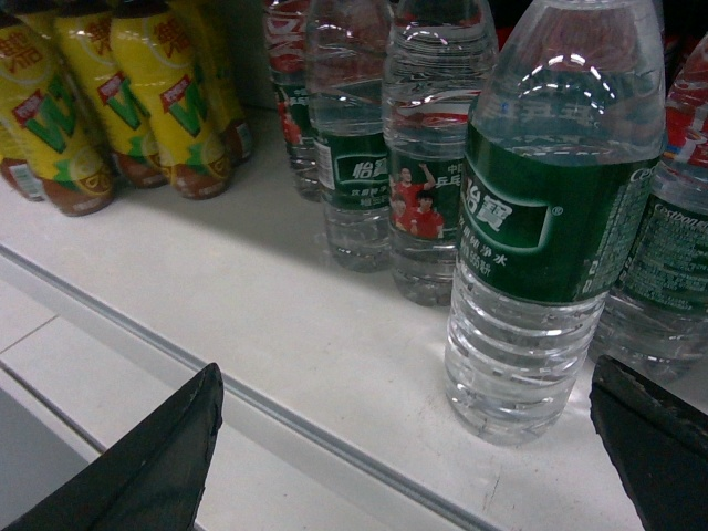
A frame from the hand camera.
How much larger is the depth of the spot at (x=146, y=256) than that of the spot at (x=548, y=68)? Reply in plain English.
Estimated 26.8 centimeters.
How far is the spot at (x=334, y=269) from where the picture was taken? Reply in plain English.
Estimated at 35.9 centimeters.
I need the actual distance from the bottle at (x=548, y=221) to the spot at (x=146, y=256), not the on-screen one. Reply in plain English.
Roughly 36.0 centimeters.
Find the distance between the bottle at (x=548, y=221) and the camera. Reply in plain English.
13.5 centimeters.
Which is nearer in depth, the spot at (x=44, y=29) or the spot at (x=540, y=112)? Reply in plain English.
The spot at (x=540, y=112) is the nearer one.
